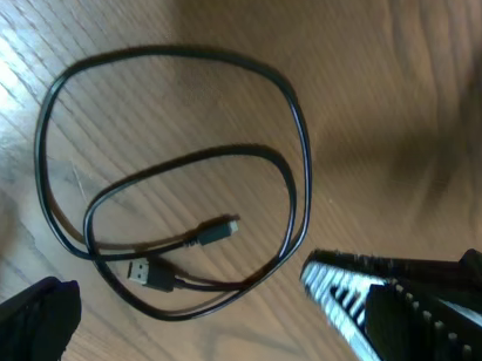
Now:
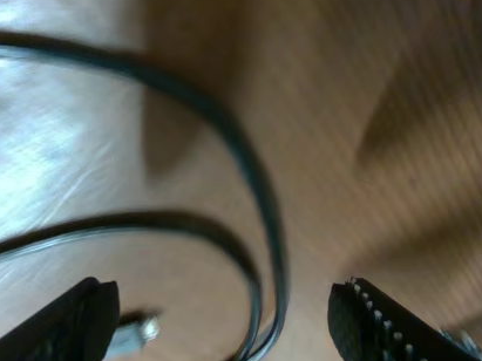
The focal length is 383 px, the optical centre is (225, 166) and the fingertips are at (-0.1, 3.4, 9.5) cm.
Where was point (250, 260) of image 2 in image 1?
[292, 171]
